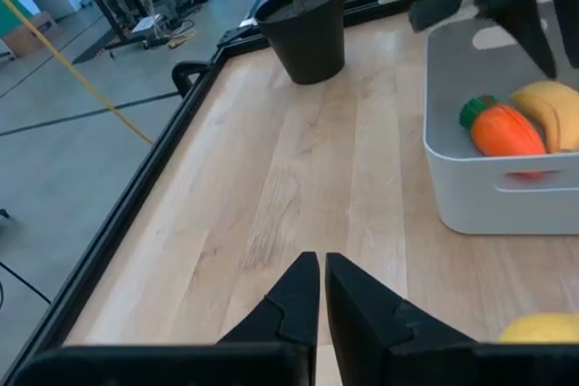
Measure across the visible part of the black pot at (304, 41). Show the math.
Physical size ≈ 9.8 cm
Opposite edges: (268, 42), (343, 42)
Apparent size = 343 - 268 = 75 px
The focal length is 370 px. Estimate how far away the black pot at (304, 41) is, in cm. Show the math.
Distance = focal length · physical size / apparent size = 370 · 9.8 / 75 = 48.3 cm
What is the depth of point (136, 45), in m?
4.06
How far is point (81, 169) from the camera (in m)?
2.50
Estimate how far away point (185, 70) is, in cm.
63.1
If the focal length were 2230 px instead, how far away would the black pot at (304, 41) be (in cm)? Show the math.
Distance = focal length · physical size / apparent size = 2230 · 9.8 / 75 = 291.4 cm
